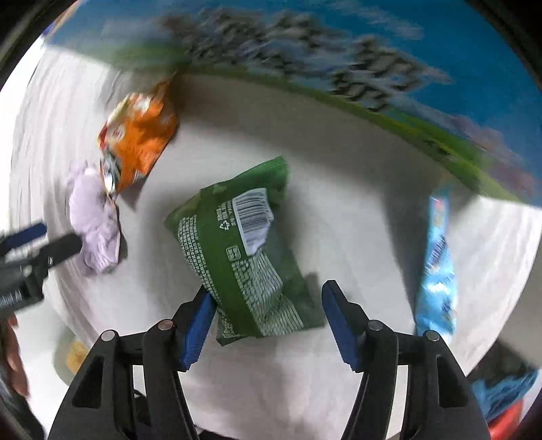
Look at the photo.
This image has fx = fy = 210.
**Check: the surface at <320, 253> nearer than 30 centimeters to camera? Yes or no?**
yes

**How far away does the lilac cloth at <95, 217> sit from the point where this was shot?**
approximately 14.9 centimeters

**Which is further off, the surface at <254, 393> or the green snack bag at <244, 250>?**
the surface at <254, 393>

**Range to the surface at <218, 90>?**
approximately 12.6 centimeters

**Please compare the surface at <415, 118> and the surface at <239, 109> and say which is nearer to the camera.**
the surface at <415, 118>

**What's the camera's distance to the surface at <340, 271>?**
approximately 13.7 centimeters

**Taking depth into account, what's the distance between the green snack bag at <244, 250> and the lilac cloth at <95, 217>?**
approximately 16.3 centimeters

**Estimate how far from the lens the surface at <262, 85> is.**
approximately 12.2 centimeters

